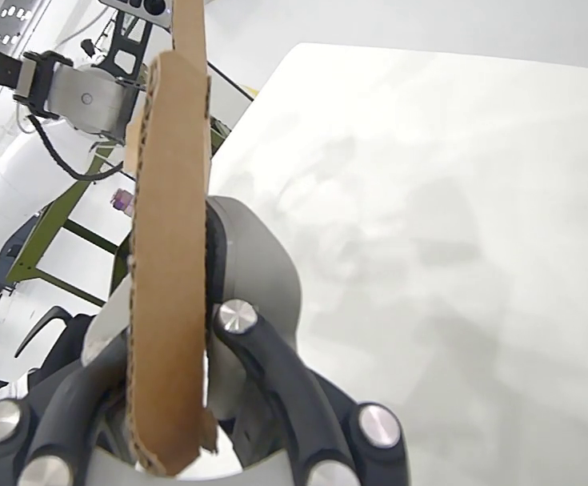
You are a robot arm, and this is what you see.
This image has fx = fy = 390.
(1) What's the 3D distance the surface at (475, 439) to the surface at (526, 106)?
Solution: About 21.1 cm
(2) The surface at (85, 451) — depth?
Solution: About 5.8 cm
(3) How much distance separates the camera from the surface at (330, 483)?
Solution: About 6.2 cm
